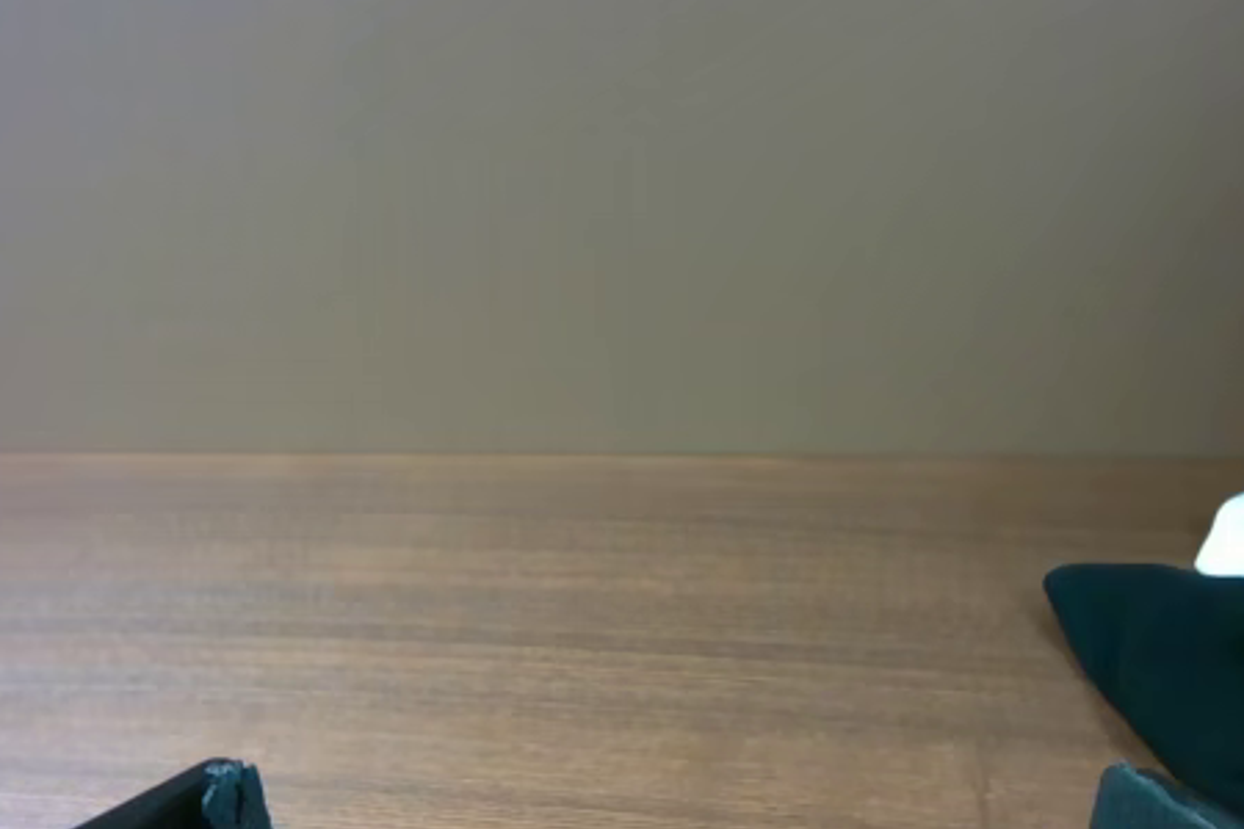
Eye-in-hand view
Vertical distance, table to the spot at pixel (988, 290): 116 millimetres
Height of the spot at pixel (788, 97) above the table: 233 millimetres
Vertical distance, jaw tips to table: 191 millimetres
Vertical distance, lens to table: 263 millimetres
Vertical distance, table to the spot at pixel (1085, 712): 0 millimetres
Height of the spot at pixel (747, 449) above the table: 0 millimetres
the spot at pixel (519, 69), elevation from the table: 255 millimetres
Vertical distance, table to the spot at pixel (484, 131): 221 millimetres
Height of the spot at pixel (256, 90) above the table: 251 millimetres
